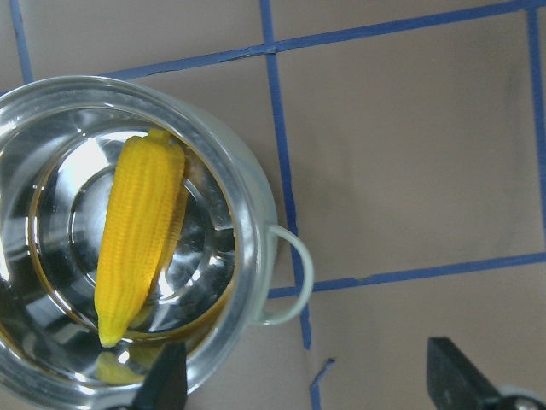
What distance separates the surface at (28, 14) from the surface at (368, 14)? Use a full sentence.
distance from the surface at (28, 14) to the surface at (368, 14) is roughly 0.328 m
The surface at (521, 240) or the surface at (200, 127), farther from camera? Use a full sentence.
As for the surface at (521, 240) and the surface at (200, 127), the farther away is the surface at (521, 240).
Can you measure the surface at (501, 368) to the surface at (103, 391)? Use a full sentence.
A string stretched from the surface at (501, 368) to the surface at (103, 391) would measure 0.367 m.
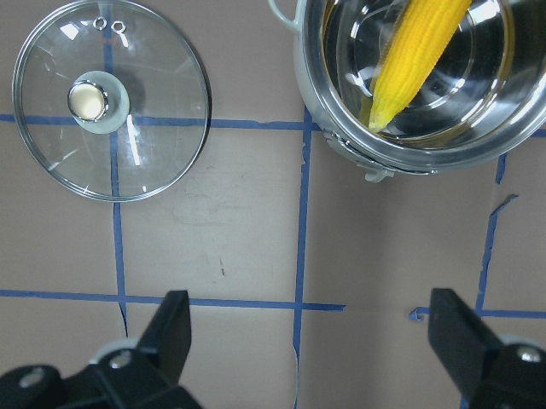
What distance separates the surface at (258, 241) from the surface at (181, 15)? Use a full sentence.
distance from the surface at (258, 241) to the surface at (181, 15) is roughly 0.284 m
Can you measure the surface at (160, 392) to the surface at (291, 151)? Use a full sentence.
A string stretched from the surface at (160, 392) to the surface at (291, 151) would measure 0.421 m.
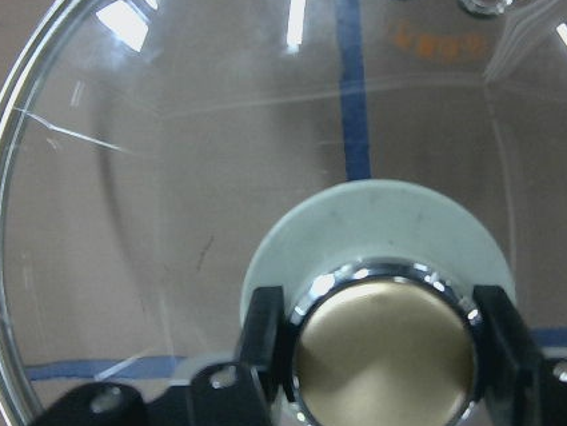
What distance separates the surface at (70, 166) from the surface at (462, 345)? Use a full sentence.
distance from the surface at (70, 166) to the surface at (462, 345) is roughly 0.199 m
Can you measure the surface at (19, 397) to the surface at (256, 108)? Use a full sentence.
A string stretched from the surface at (19, 397) to the surface at (256, 108) would measure 0.132 m.
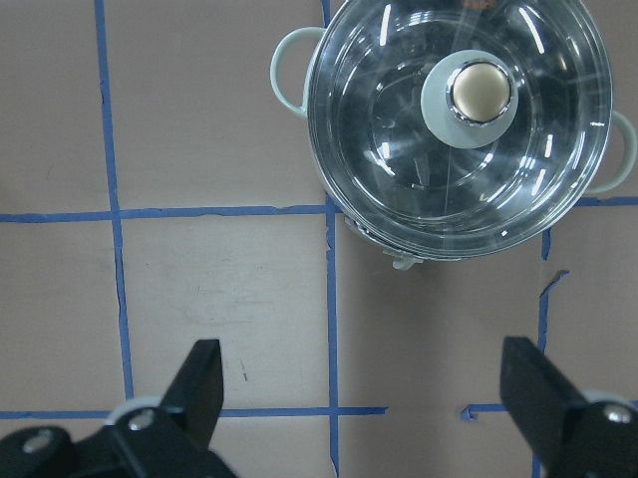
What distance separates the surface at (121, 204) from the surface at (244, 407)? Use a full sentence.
distance from the surface at (121, 204) to the surface at (244, 407) is roughly 0.270 m
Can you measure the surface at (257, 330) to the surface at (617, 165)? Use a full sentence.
A string stretched from the surface at (257, 330) to the surface at (617, 165) would measure 0.434 m.
